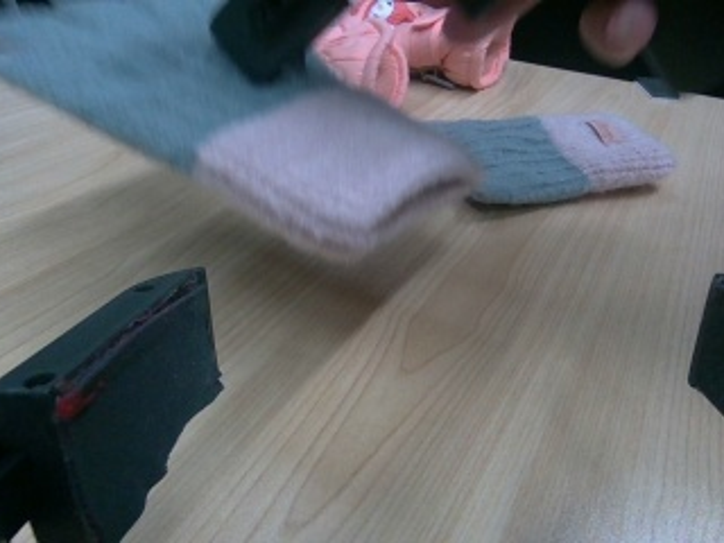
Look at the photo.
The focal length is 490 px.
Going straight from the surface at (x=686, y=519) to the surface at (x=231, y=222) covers 20.6 cm.
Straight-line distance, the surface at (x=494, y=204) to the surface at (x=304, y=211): 13.9 cm.
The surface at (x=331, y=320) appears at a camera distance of 18.3 cm.
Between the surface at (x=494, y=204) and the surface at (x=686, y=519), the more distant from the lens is the surface at (x=494, y=204).
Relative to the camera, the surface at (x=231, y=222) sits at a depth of 23.7 cm.
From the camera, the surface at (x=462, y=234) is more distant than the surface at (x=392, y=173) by 7.8 cm.
